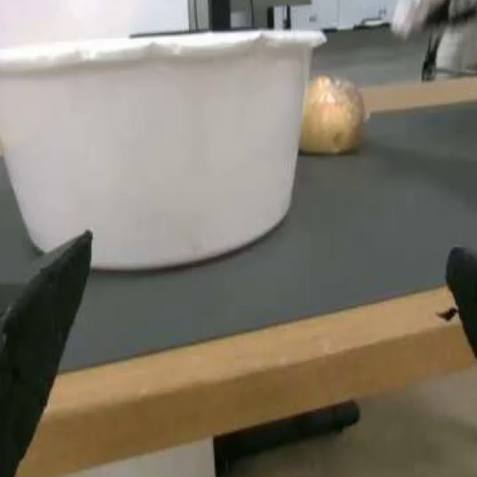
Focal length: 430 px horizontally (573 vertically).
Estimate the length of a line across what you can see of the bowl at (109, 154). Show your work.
Physical size ≈ 17.3 cm
Opposite edges: (5, 161), (298, 143)
Apparent size = √((298 − 5)² + (161 − 143)²) = 294 px
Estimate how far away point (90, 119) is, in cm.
20.7
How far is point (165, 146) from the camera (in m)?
0.21
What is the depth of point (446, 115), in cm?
56.7
